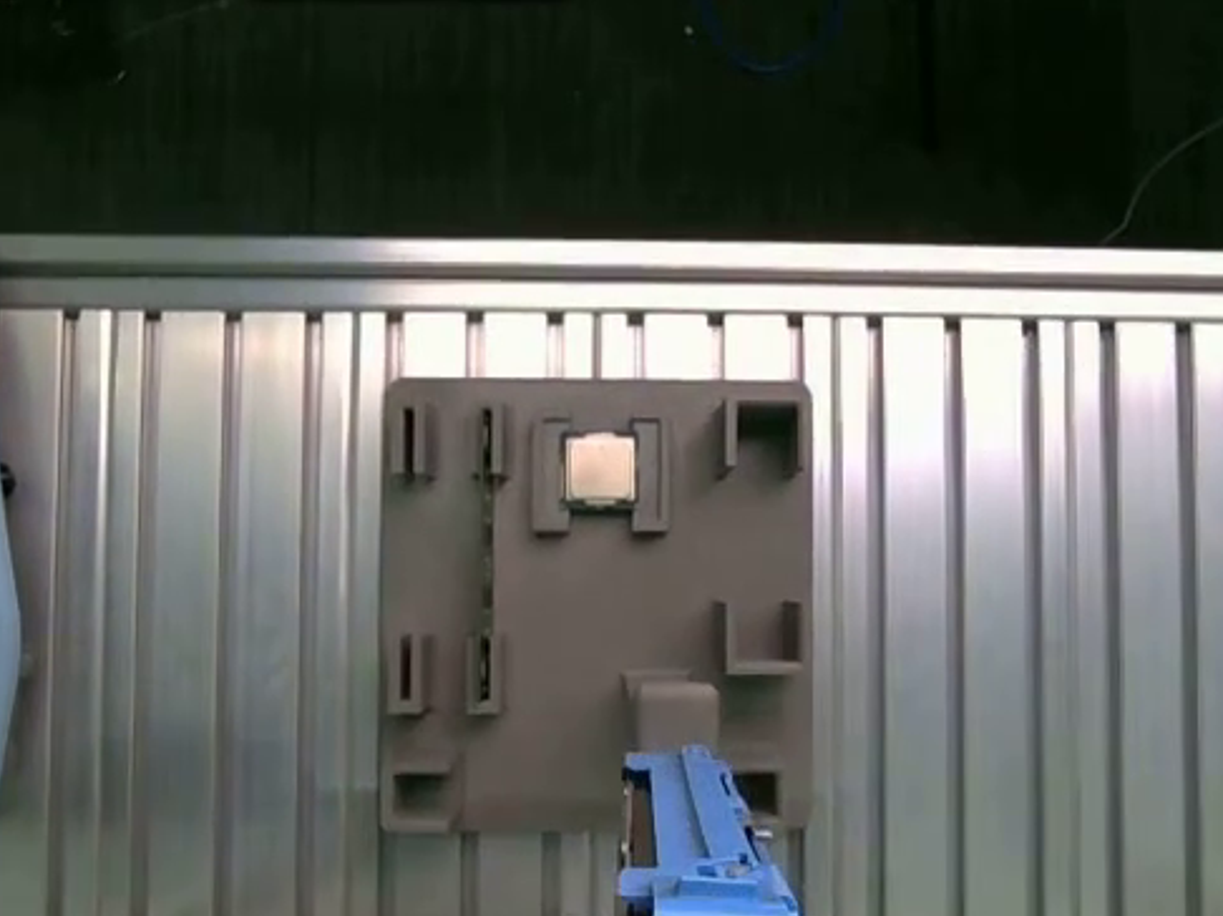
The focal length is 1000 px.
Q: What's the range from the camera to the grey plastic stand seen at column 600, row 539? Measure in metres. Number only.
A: 0.475
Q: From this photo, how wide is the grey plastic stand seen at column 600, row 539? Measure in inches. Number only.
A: 7.9
